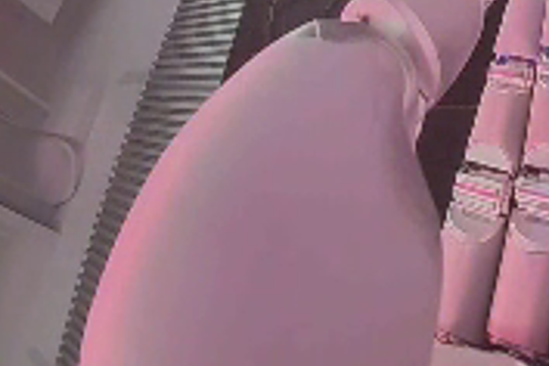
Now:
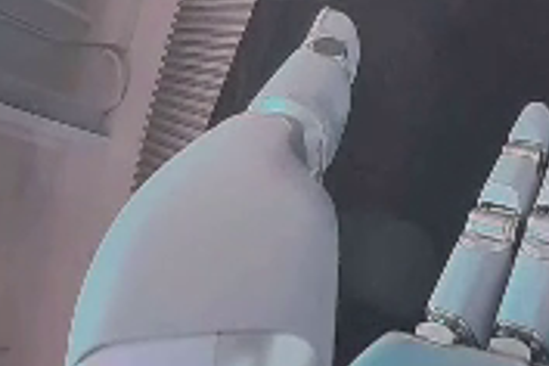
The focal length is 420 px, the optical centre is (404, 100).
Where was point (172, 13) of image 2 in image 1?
[130, 114]
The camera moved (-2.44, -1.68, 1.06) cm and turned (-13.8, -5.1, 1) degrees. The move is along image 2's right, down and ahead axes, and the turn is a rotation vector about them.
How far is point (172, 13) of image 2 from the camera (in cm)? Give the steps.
Match in image 1: (130, 114)
Lens distortion: too large to triangulate
Depth by eye ≈ 124.5 cm
